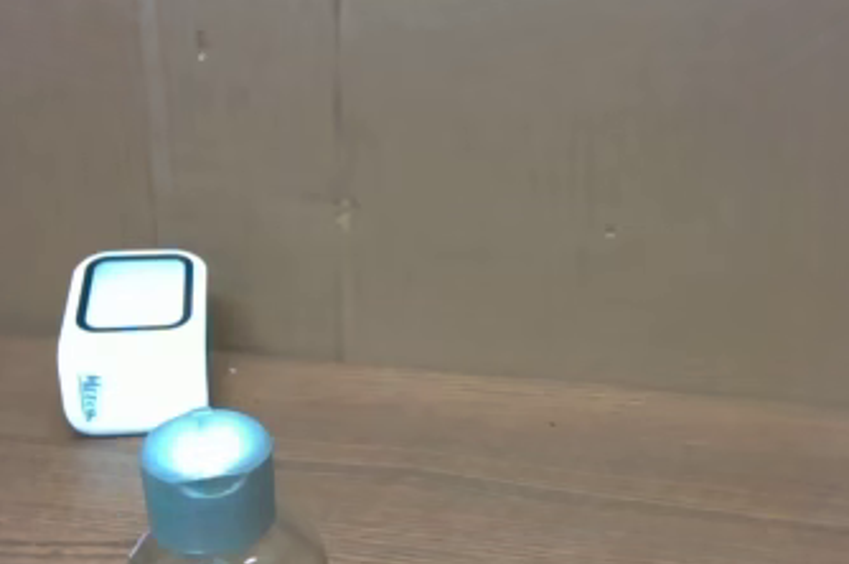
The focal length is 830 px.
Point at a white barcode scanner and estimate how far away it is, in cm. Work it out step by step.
Pixel: (133, 382)
Edge pixels: (58, 343), (203, 340)
Size in pixels = sqrt((203 - 58)**2 + (343 - 340)**2) = 145 px
Actual size ~ 8.8 cm
Depth = focal length * actual size / size in pixels = 830 * 8.8 / 145 = 50.4 cm
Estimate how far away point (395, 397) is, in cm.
59.4
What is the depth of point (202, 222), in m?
0.628
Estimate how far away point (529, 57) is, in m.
0.540
